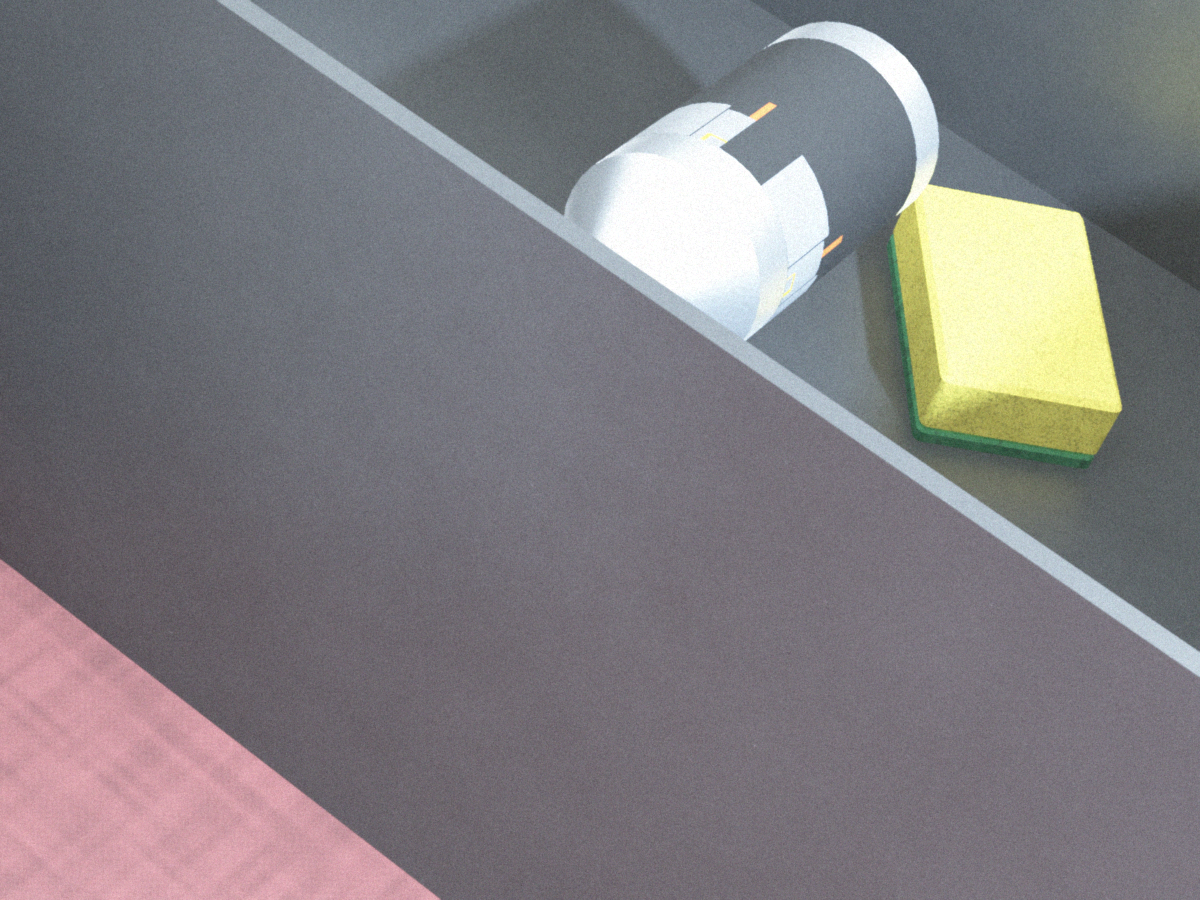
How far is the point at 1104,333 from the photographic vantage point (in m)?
0.901

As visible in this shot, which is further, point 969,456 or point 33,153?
point 969,456

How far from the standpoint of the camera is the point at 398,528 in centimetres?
65.9

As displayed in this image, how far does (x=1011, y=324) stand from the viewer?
892 mm

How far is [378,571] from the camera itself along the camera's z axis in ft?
2.202

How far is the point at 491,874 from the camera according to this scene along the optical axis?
0.708 metres

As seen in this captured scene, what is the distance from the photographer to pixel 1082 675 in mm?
557

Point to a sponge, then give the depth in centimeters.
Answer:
(1001, 328), 88.9 centimeters

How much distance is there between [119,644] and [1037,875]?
0.277 metres

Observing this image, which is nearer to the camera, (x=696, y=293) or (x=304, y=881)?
(x=304, y=881)

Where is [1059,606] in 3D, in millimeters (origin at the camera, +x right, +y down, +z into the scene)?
(91, 31, 552)

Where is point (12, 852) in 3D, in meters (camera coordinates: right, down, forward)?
(-0.149, 0.102, 0.703)

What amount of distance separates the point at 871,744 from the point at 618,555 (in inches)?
2.75

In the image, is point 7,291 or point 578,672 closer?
point 578,672

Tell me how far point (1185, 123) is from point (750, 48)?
0.161 metres

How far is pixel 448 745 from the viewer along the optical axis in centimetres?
69.1

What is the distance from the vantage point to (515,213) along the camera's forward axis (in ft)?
1.913
